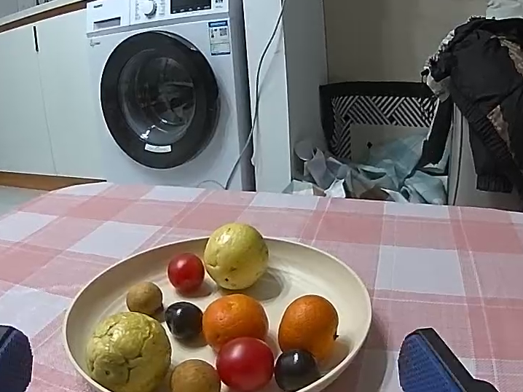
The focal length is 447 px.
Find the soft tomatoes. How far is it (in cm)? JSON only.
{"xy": [244, 364], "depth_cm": 22.2}
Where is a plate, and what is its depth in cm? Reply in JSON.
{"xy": [351, 281], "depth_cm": 28.8}
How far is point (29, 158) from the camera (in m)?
2.058
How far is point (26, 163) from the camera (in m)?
2.074
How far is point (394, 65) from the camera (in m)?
1.609
